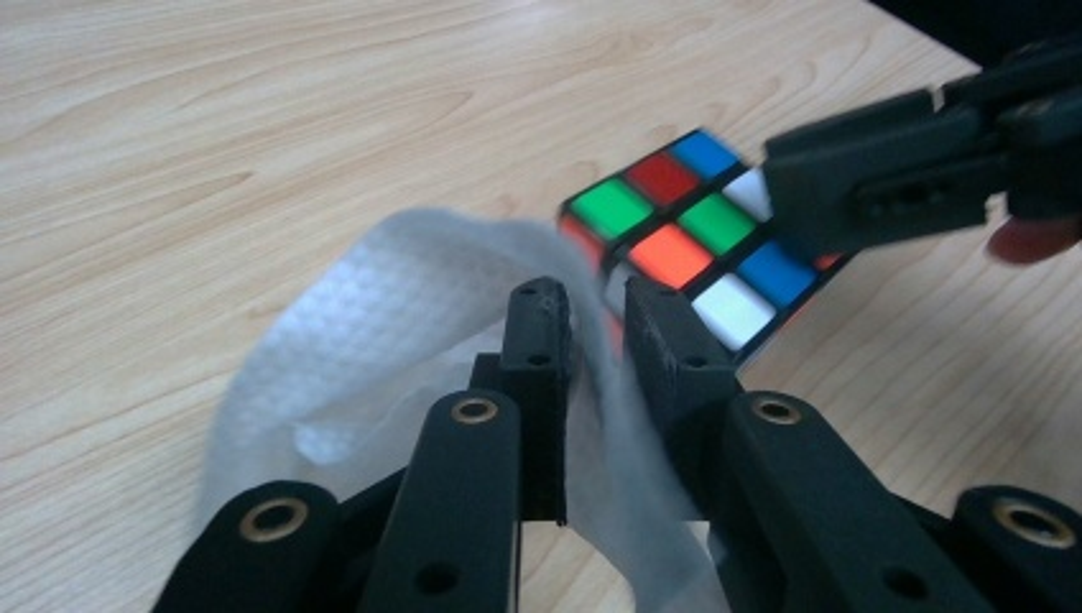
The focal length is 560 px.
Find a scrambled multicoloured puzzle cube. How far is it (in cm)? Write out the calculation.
Position in the image: (669, 223)
Endpoints: (619, 174), (774, 329)
Size in the image = sqrt((774 - 619)^2 + (329 - 174)^2) = 219 px
Physical size ≈ 5.4 cm
Depth = focal length * physical size / size in the image = 560 * 5.4 / 219 = 13.8 cm
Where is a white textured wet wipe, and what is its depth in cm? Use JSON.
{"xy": [343, 376], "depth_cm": 11.9}
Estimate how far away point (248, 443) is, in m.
0.12
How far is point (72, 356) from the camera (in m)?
0.15
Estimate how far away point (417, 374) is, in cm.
11.3
